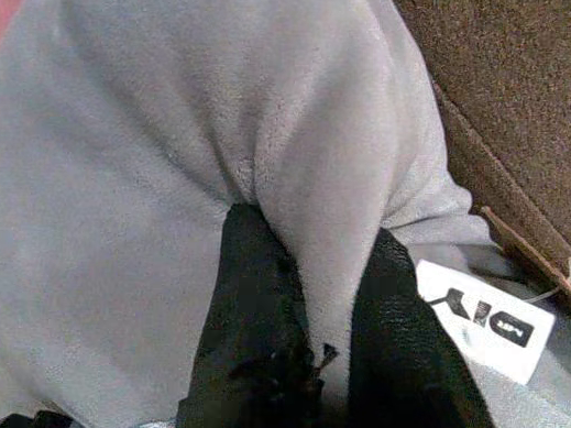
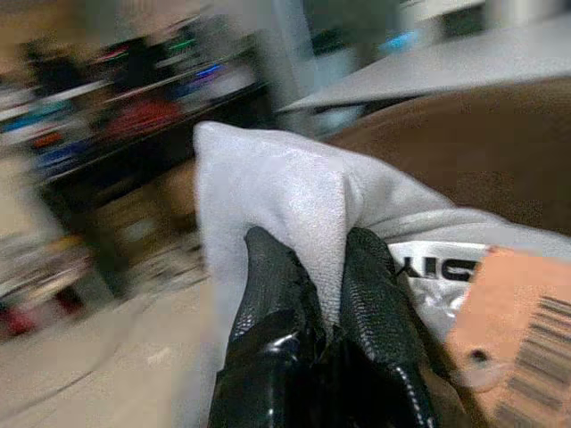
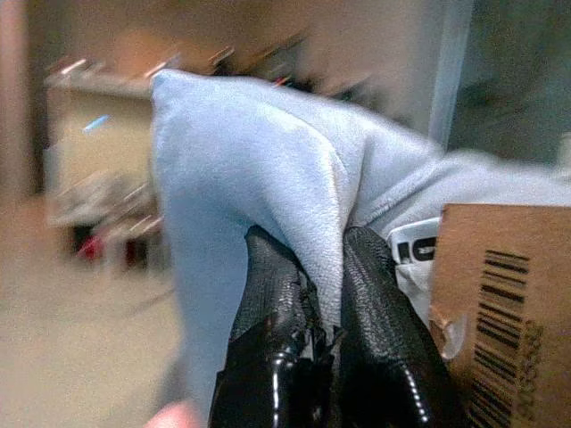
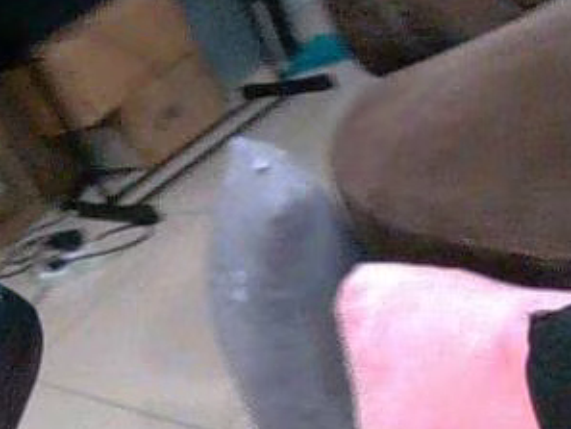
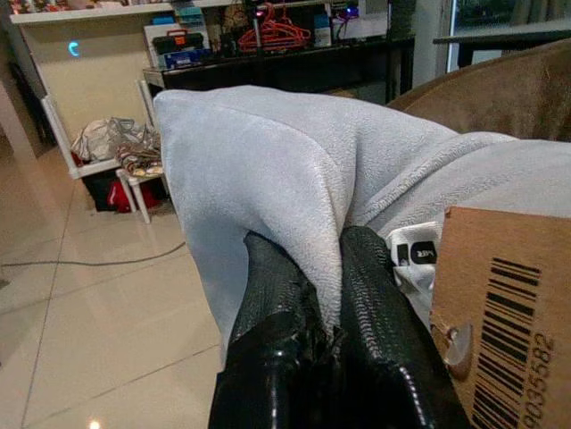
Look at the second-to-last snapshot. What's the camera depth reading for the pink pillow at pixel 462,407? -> approx. 0.479 m
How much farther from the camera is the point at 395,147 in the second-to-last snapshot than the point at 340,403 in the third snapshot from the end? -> 0.600 m
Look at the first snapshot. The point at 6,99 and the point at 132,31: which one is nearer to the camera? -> the point at 132,31
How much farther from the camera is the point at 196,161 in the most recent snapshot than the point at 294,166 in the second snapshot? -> 0.036 m
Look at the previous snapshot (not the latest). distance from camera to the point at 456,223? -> approx. 0.574 m
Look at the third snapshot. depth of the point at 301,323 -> approx. 0.062 m
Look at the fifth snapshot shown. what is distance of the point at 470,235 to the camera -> approx. 0.067 m
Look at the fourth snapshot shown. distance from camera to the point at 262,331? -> approx. 0.701 m
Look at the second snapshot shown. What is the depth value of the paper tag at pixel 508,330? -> approx. 0.068 m
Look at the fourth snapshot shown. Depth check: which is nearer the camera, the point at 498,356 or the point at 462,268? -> the point at 498,356
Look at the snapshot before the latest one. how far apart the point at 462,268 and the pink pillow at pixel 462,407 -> approx. 0.128 m
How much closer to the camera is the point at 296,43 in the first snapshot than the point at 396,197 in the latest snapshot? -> 0.035 m
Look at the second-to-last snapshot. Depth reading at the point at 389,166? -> approx. 0.652 m
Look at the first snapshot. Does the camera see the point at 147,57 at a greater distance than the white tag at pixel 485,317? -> no
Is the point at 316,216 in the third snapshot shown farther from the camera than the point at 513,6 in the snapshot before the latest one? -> no
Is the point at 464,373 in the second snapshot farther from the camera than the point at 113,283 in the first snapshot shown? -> no
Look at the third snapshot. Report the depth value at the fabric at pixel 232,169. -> approx. 0.100 m
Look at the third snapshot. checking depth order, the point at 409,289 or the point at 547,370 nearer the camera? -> the point at 547,370
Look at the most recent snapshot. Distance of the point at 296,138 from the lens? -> approx. 0.095 m
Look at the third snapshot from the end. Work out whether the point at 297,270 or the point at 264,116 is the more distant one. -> the point at 264,116
